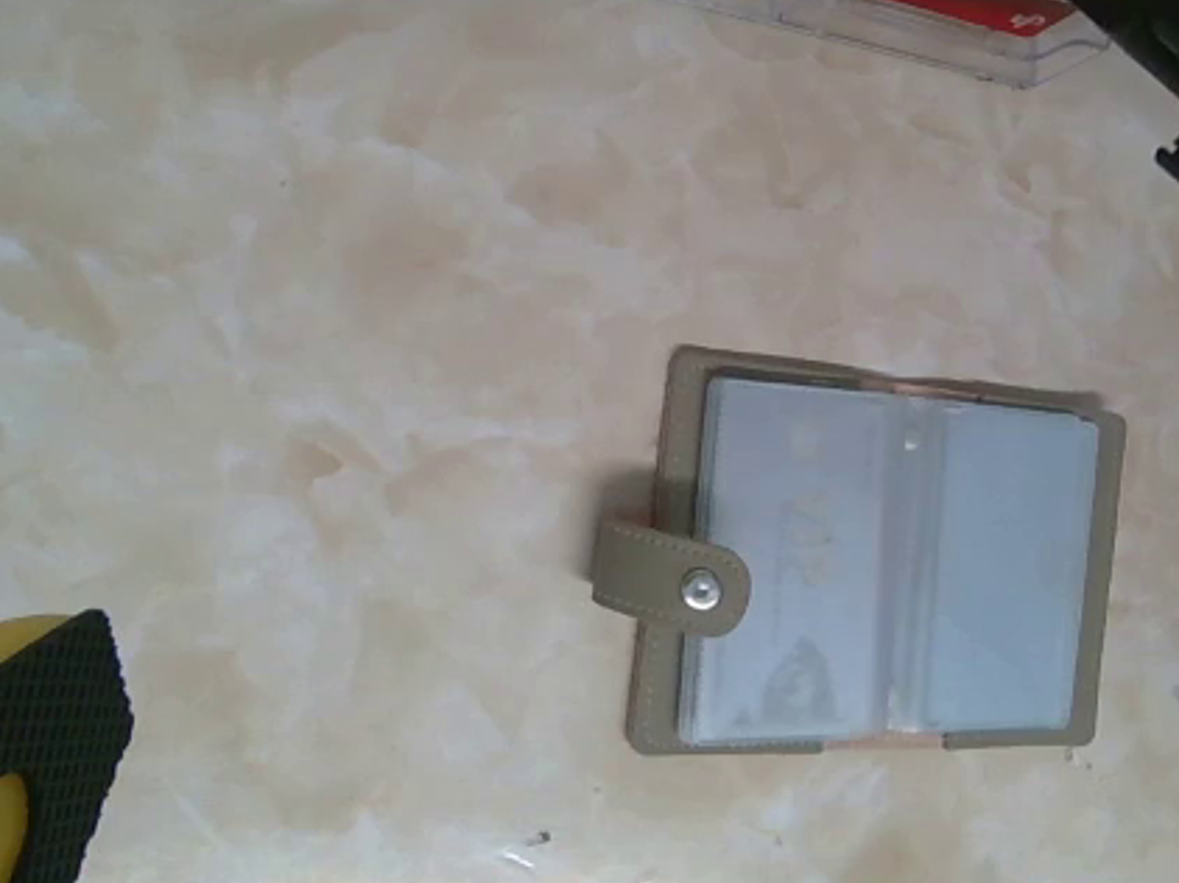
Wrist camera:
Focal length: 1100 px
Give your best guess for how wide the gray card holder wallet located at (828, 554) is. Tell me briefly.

10.3 cm

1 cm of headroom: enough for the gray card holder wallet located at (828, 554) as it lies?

no

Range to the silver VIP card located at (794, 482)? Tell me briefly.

Roughly 29.7 cm.

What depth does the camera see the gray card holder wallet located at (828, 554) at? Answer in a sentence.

The gray card holder wallet located at (828, 554) sits about 29.9 cm away.

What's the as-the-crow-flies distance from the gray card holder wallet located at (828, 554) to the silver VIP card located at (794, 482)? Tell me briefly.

About 2.2 cm apart.

